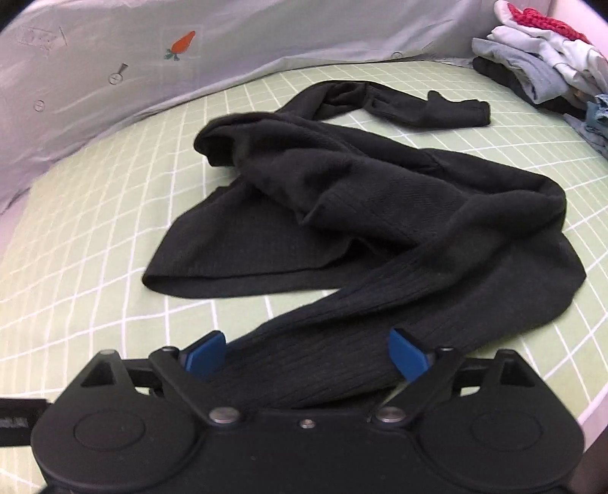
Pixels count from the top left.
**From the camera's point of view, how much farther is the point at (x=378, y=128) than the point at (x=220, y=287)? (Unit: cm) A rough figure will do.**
11 cm

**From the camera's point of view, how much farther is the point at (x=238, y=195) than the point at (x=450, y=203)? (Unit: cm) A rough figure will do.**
6 cm

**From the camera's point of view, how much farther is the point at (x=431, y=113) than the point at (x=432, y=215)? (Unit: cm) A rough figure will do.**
12 cm

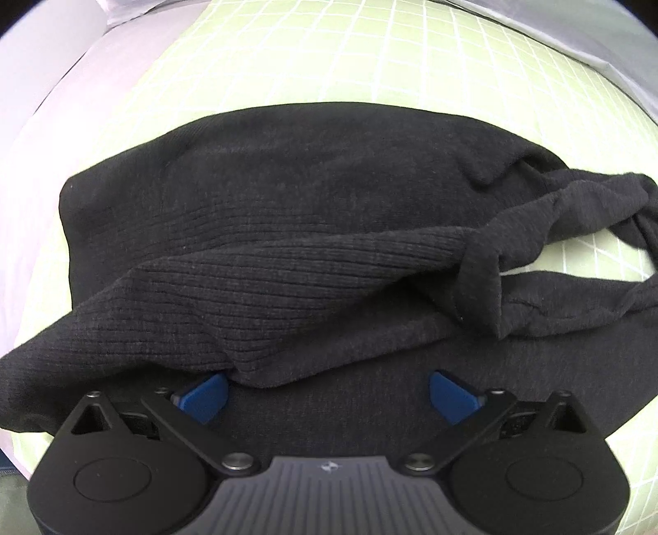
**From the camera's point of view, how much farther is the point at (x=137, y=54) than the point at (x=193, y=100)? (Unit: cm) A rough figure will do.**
4 cm

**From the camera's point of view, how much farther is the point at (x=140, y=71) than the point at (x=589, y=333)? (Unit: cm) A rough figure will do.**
10 cm

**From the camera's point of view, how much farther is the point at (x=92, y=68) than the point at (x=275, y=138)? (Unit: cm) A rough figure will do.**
9 cm

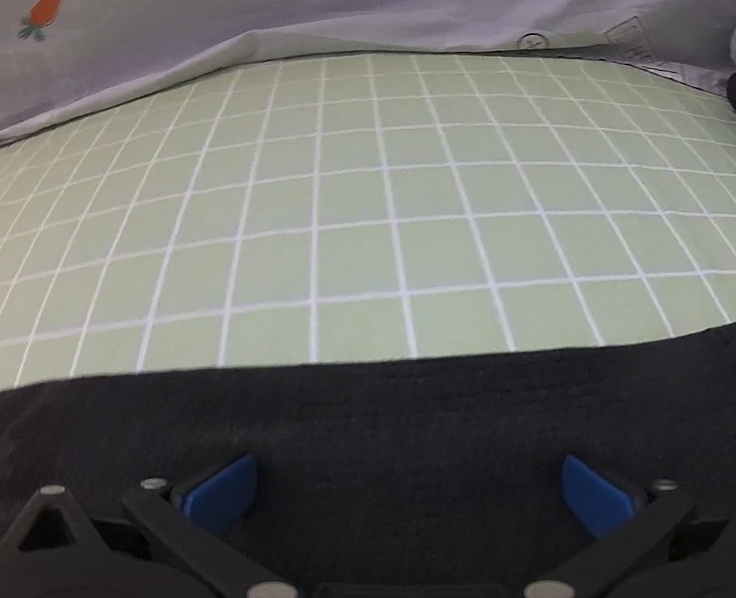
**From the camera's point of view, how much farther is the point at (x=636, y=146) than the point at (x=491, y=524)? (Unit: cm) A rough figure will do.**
15 cm

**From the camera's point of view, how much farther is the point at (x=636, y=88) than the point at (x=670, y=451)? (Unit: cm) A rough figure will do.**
21 cm

